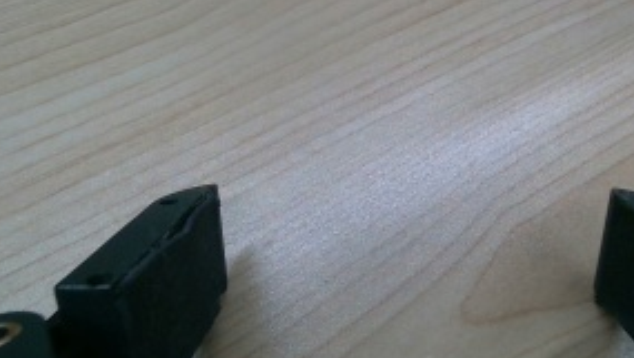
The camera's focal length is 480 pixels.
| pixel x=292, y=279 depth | 107 mm |
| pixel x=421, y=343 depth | 98 mm |
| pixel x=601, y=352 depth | 94 mm |
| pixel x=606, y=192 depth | 110 mm |
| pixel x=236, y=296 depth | 107 mm |
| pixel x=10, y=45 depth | 147 mm |
